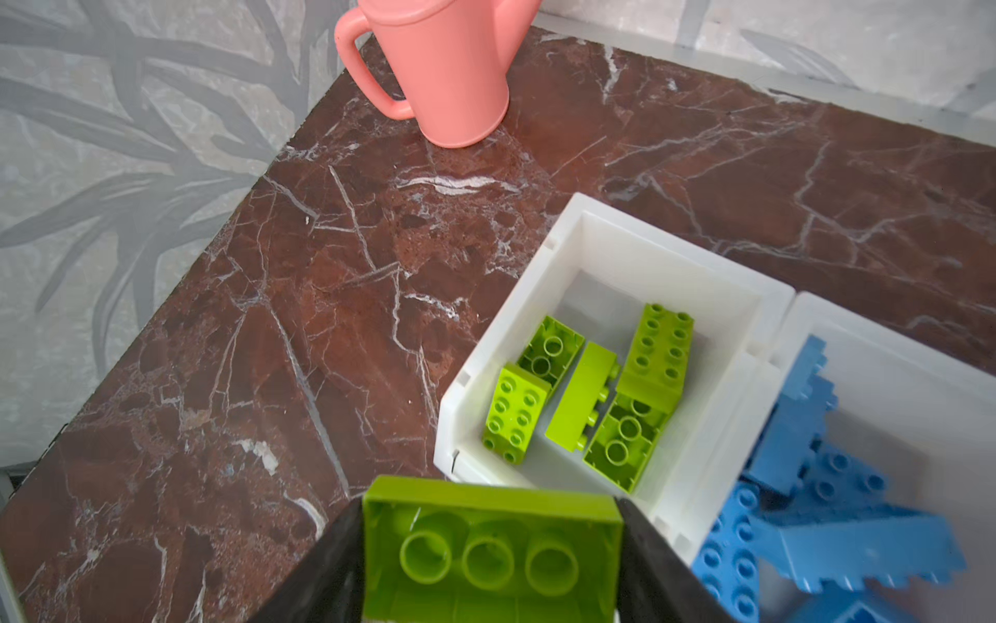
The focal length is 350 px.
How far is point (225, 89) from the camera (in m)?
0.403
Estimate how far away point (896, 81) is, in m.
0.271
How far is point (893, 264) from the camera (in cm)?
22.9
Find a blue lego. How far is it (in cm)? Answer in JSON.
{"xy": [724, 567], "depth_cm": 18.8}
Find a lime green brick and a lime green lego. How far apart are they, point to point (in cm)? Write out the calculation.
Lime green brick: pixel (516, 403), depth ≈ 22.4 cm
Lime green lego: pixel (596, 370), depth ≈ 22.3 cm
Offset in the image plane ≈ 5.4 cm
Depth offset = 22.4 − 22.3 = 0.1 cm
Straight-line distance = √(offset in the image plane² + depth offset²) = √(5.4² + 0.1²) = 5.4 cm
